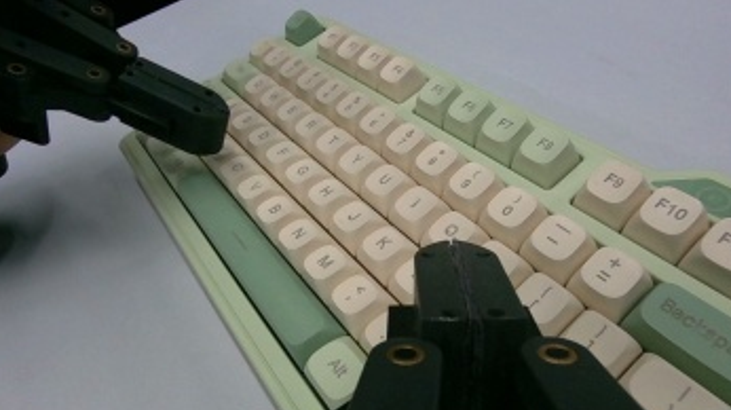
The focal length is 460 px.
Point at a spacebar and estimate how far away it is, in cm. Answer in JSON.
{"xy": [305, 326], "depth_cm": 14.5}
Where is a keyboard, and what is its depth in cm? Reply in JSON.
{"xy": [383, 159], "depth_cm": 18.5}
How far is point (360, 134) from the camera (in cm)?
19.7
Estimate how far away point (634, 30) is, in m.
0.260
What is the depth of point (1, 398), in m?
0.185
